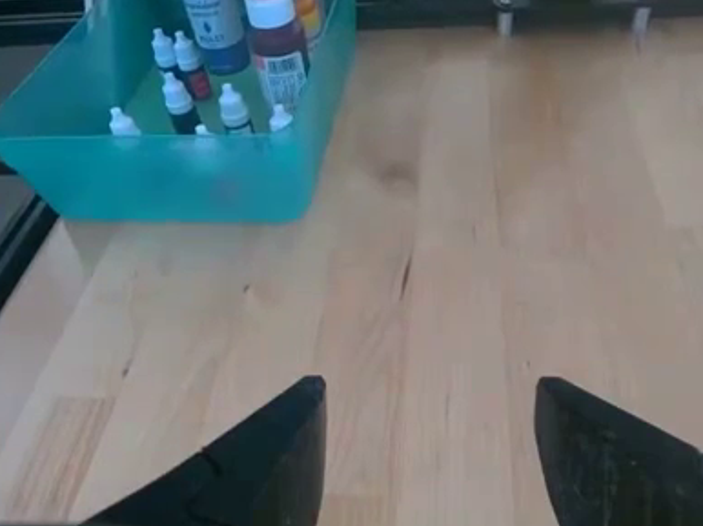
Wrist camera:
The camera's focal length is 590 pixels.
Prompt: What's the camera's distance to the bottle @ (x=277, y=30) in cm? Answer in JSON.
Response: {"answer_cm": 34.4}

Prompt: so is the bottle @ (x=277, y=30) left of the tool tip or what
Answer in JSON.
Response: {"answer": true}

